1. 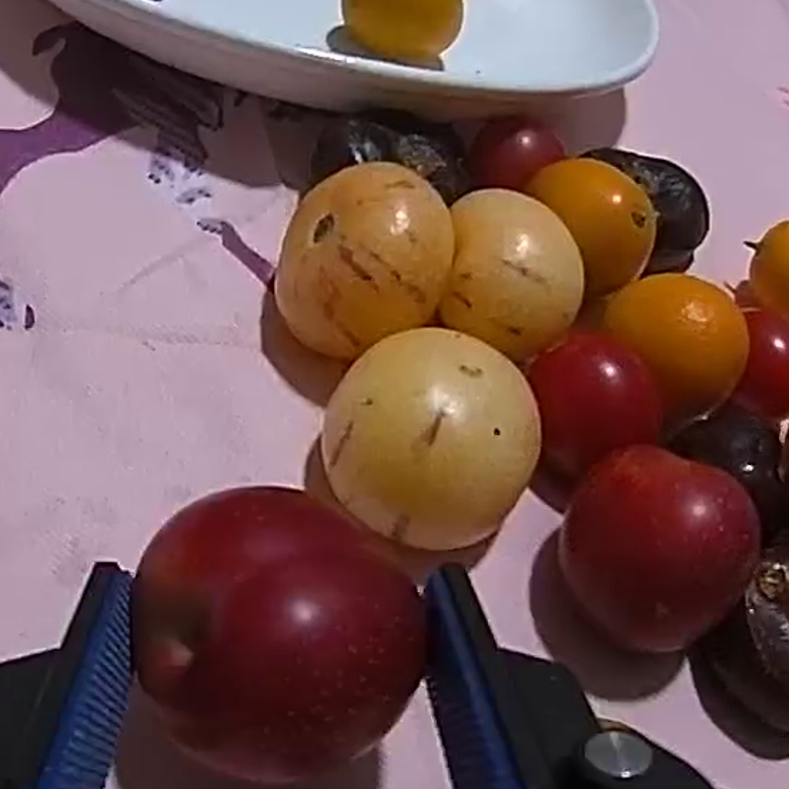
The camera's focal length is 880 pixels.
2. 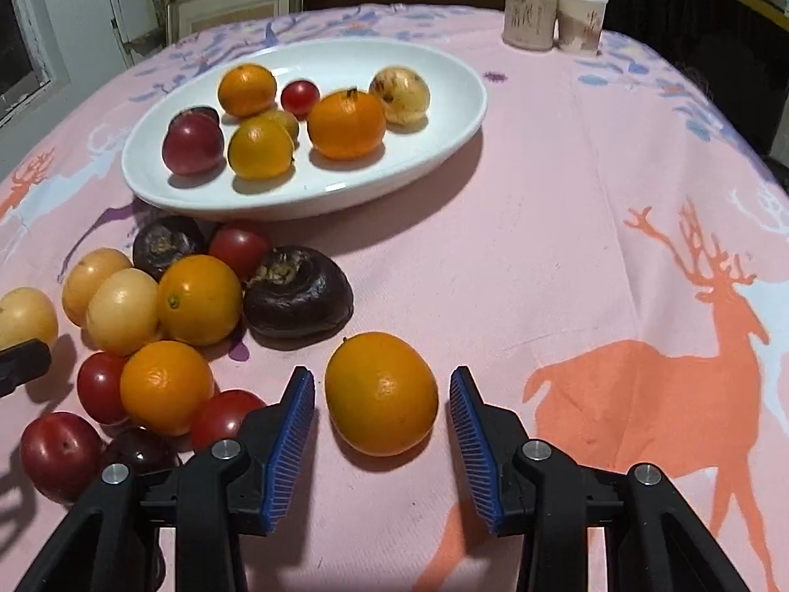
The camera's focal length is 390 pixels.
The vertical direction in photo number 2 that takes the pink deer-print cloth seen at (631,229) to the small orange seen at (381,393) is down.
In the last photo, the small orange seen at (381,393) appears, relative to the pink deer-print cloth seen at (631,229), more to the left.
